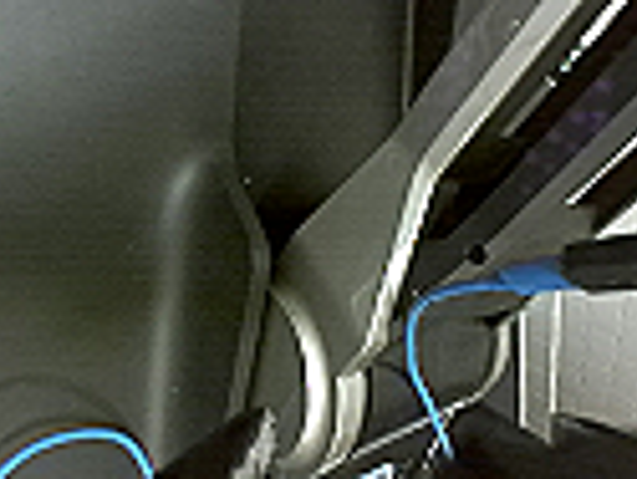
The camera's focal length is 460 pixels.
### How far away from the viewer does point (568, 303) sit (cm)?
Roughly 124.6 cm.

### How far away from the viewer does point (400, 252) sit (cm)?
Roughly 20.2 cm.

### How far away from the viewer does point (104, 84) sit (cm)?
Roughly 21.1 cm.

